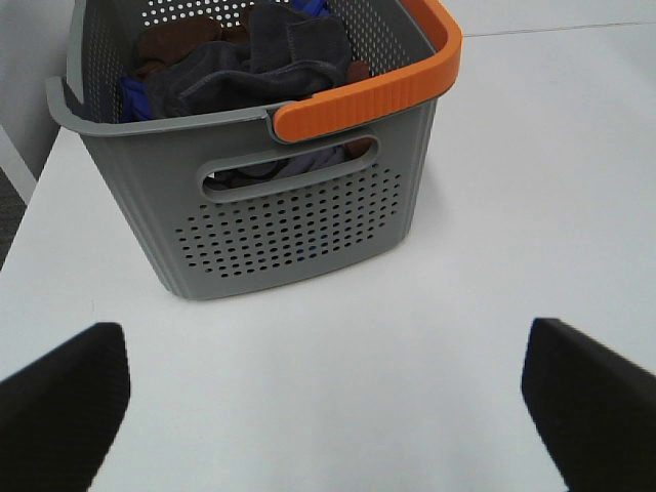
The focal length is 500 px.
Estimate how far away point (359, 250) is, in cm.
43.0
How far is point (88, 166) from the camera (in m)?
0.551
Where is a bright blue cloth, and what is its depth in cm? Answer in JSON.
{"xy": [135, 99], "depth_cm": 50.1}
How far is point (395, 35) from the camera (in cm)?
43.2
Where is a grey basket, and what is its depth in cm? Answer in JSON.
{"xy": [212, 245], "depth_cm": 36.8}
